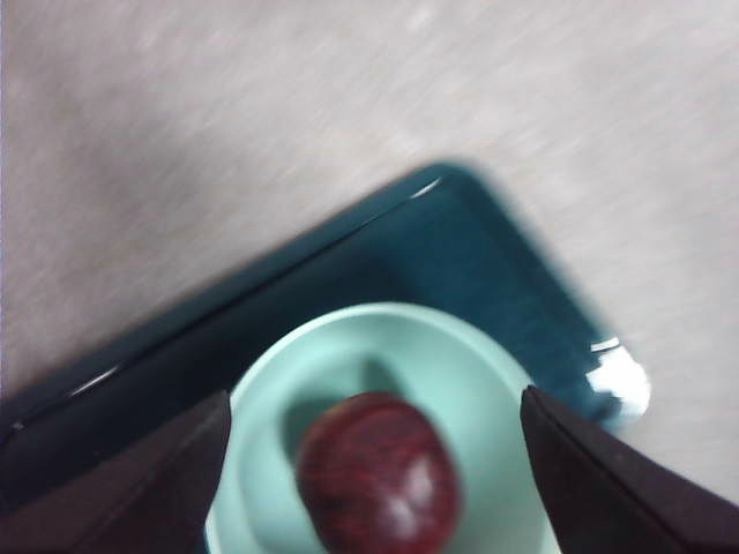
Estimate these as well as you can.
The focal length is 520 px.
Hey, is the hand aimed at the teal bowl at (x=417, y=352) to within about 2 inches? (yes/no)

Yes

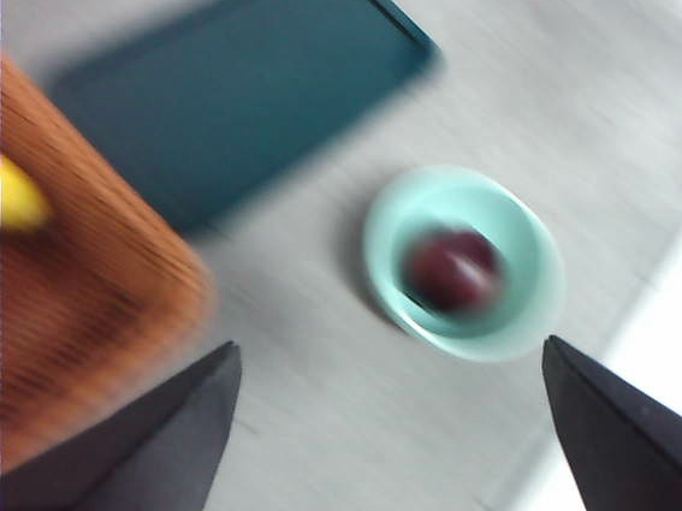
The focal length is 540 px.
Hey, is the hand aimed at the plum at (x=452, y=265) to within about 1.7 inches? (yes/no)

No

